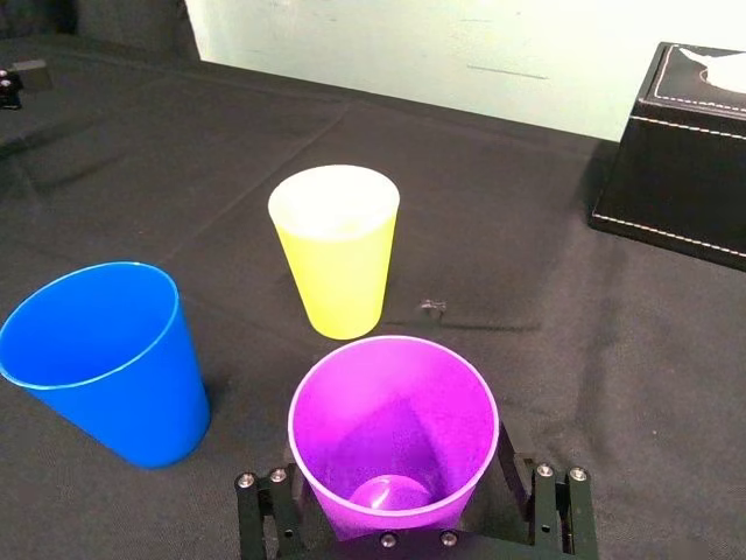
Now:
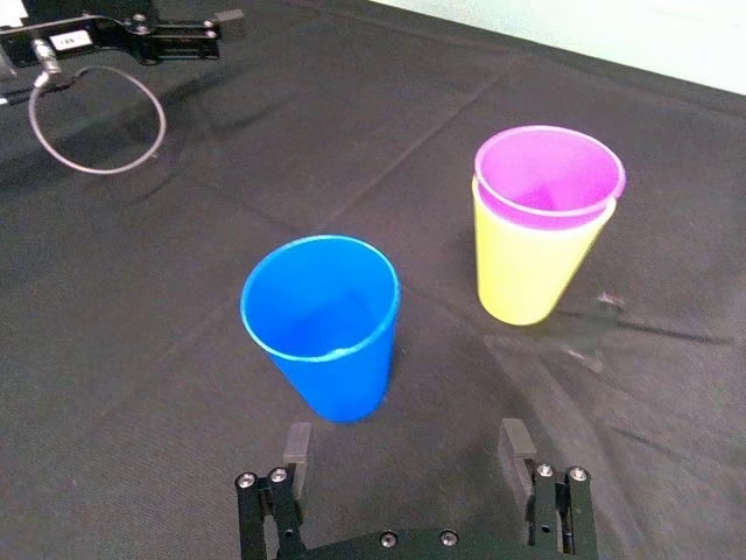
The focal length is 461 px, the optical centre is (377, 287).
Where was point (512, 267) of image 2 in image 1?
[318, 278]
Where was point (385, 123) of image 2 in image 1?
[223, 168]
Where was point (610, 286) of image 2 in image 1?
[432, 293]
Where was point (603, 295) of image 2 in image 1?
[426, 302]
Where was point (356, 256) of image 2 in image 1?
[145, 279]
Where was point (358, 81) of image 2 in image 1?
[198, 133]
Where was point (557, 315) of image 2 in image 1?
[385, 326]
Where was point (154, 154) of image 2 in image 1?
out of view
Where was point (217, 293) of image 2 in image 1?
hidden
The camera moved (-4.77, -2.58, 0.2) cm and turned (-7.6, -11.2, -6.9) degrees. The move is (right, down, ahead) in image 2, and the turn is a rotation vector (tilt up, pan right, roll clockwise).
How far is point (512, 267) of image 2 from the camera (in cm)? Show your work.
Same point in image 1: (318, 278)
Lens distortion: small
Without the rotation = (318, 278) rotated by (7.6, 11.2, 6.9) degrees = (413, 215)
Shift in x = 413 - 512 = -99 px
Pixels from centre = 413 - 377 = 36 px
Depth = (focal length · move right - pixels from centre · move ahead) / shift = (461 · (-4.77) - 36 · 0.2) / (-99) = (-2198.97 - 7.2) / (-99) = -2206.17 / (-99) = 22.3 cm
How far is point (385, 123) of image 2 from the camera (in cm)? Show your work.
Same point in image 1: (223, 168)
Lens distortion: small
Without the rotation = (223, 168) rotated by (7.6, 11.2, 6.9) degrees = (332, 94)
Shift in x = 332 - 385 = -53 px
Pixels from centre = 332 - 377 = -45 px
Depth = (focal length · move right - pixels from centre · move ahead) / shift = (461 · (-4.77) - (-45) · 0.2) / (-53) = (-2198.97 - (-9)) / (-53) = -2189.97 / (-53) = 41.3 cm
